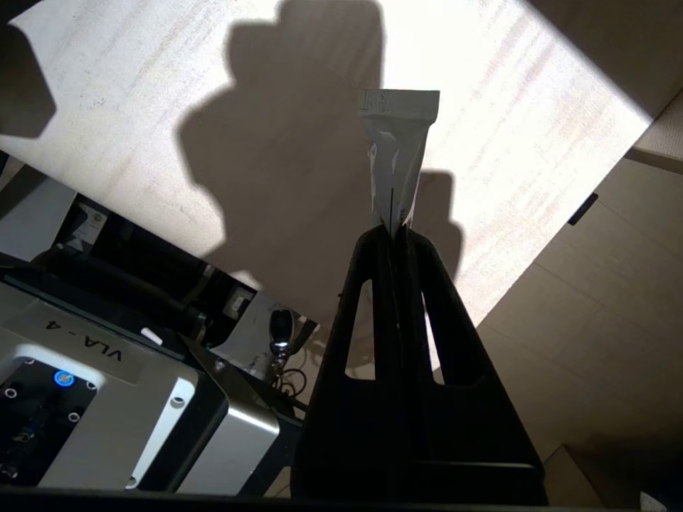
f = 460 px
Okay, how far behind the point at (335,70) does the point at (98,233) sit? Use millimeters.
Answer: 605
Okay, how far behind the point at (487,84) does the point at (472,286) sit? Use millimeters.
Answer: 43
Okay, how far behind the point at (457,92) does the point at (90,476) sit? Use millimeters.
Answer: 45
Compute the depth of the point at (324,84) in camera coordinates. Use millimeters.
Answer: 222
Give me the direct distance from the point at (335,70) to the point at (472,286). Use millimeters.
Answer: 143
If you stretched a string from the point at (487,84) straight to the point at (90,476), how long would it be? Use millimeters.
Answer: 313
